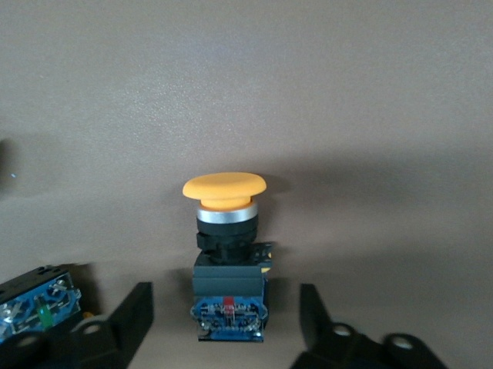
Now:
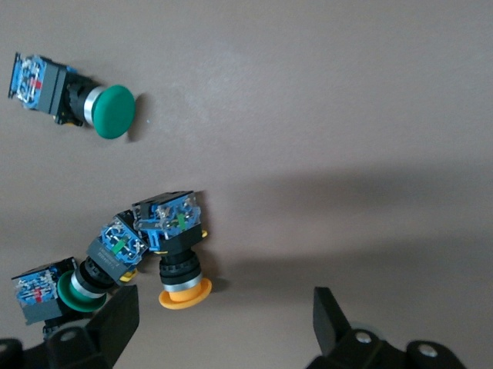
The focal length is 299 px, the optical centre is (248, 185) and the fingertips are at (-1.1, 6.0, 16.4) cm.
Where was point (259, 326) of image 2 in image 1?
out of view
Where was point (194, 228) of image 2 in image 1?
[69, 320]
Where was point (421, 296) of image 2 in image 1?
out of view
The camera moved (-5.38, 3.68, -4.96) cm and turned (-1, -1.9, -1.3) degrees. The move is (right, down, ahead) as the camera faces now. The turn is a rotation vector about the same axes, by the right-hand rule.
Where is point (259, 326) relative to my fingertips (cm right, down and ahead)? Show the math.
In image 1: out of view, so can't triangulate
Estimated depth ≈ 23.7 cm
Right of the camera = (x − centre x) × depth ÷ focal length = (259 − 248) × 23.7 ÷ 299 = 0.9 cm
Down from the camera = (y − centre y) × depth ÷ focal length = (326 − 185) × 23.7 ÷ 299 = 11.2 cm
From the fingertips = (right, down, depth) − fingertips = (0.9, 11.2, 23.7) − (-1.1, 6.0, 16.4) = (2.0, 5.2, 7.3) cm
Would the fingertips close on that exact spot? no
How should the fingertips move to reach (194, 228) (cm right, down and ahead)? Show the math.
In image 1: (69, 320)
Lens distortion: small
Corrected for the turn = (69, 320) rotated by (1, 1.9, 1.3) degrees = (81, 307)
Parallax in x = 81 − 194 = -113 px
Pixels from centre = 81 − 248 = -167 px
Depth = (focal length × move right − pixels from centre × move ahead) ÷ parallax = (299 × (-5.38) − (-167) × (-4.96)) ÷ (-113) = (-1608.62 − 828.32) ÷ (-113) = -2436.94 ÷ (-113) = 21.6 cm
Right of the camera = (x − centre x) × depth ÷ focal length = (194 − 248) × 21.6 ÷ 299 = -3.9 cm
Down from the camera = (y − centre y) × depth ÷ focal length = (228 − 185) × 21.6 ÷ 299 = 3.1 cm
From the fingertips = (right, down, depth) − fingertips = (-3.9, 3.1, 21.6) − (-1.1, 6.0, 16.4) = (-2.8, -2.9, 5.2) cm
Would the fingertips close on that exact spot? no
